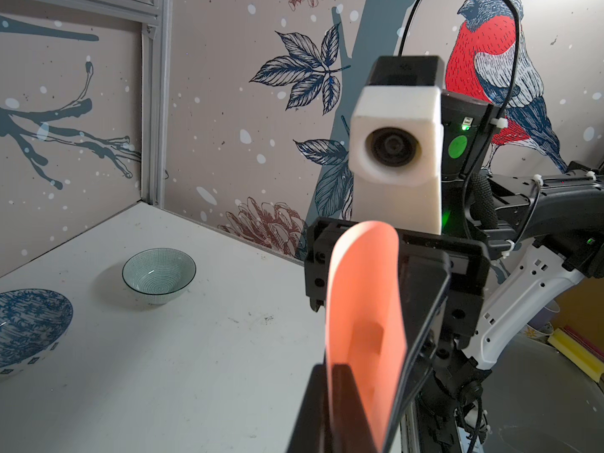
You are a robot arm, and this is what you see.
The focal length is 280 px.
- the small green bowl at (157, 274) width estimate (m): 0.103
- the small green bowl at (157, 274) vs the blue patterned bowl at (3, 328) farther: small green bowl
